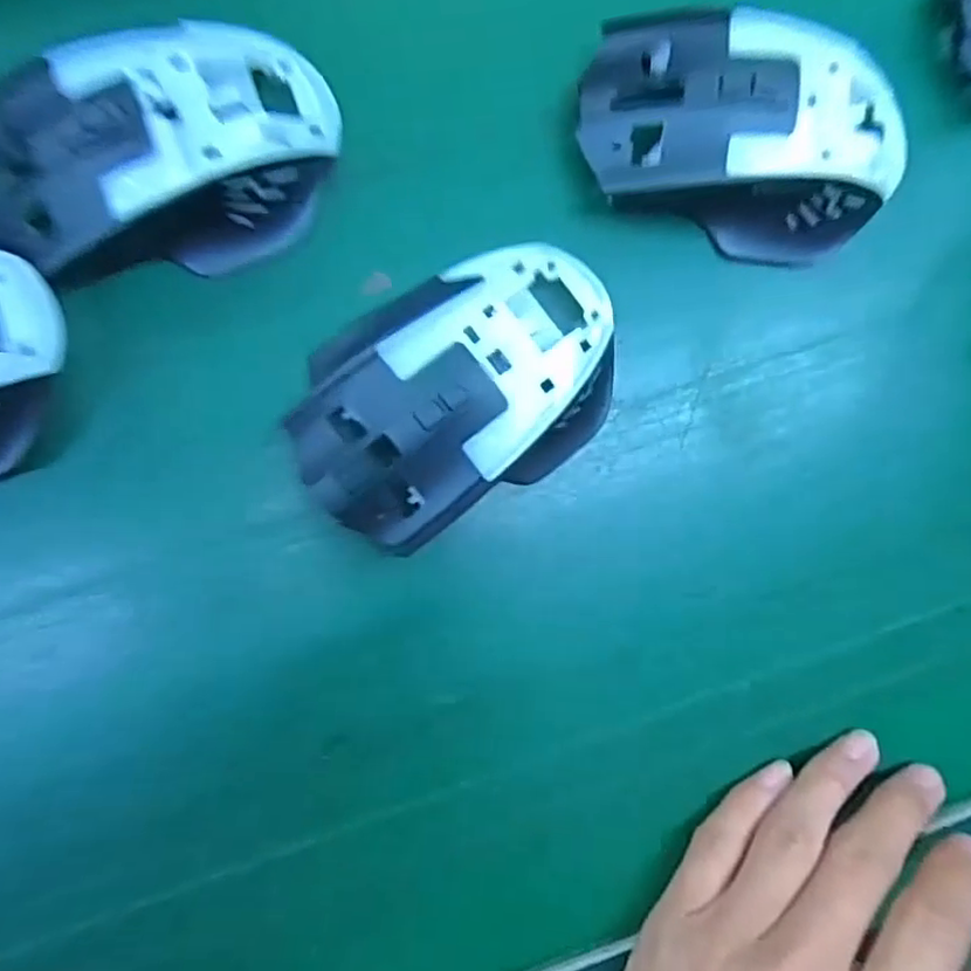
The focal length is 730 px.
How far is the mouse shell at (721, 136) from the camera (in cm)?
24.2
